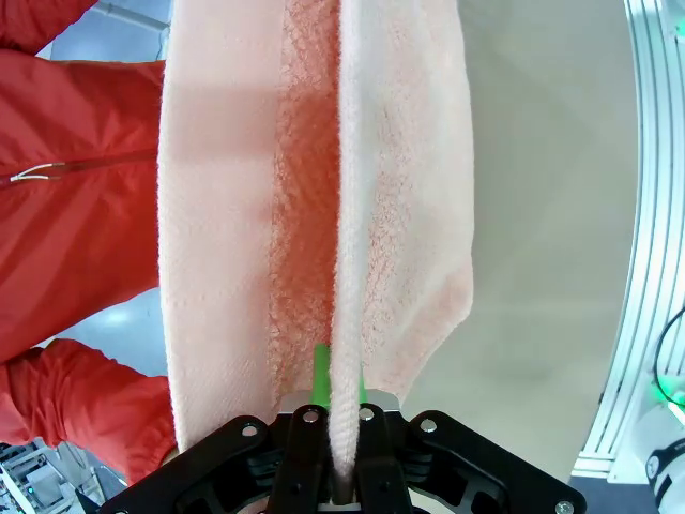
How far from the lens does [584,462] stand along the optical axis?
575mm

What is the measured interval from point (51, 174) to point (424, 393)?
0.57 m

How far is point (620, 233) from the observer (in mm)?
398

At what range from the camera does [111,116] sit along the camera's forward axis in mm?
398

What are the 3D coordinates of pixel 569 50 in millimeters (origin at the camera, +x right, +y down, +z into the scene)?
(292, -272, 384)

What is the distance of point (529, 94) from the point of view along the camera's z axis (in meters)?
0.42

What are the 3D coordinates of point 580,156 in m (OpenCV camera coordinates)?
(0.295, -0.131, 0.405)

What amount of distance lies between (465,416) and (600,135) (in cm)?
42.5

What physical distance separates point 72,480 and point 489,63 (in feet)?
16.56

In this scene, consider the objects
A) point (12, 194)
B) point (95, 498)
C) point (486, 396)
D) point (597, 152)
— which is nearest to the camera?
point (12, 194)

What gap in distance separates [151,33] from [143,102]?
1766 millimetres

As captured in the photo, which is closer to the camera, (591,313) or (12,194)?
(12,194)

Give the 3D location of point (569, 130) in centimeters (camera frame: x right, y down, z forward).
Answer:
(28.3, -16.5, 40.5)

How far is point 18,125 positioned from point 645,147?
2.852ft

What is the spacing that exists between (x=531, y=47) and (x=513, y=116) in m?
0.10

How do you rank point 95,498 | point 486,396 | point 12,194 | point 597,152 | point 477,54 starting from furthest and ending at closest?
point 95,498 > point 486,396 > point 477,54 > point 597,152 > point 12,194

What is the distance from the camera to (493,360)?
0.49m

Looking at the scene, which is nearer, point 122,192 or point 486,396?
point 122,192

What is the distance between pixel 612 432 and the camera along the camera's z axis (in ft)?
1.80

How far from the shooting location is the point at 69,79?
340 millimetres

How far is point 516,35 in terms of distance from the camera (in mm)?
408

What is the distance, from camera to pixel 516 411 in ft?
1.59

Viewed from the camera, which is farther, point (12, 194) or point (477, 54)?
point (477, 54)
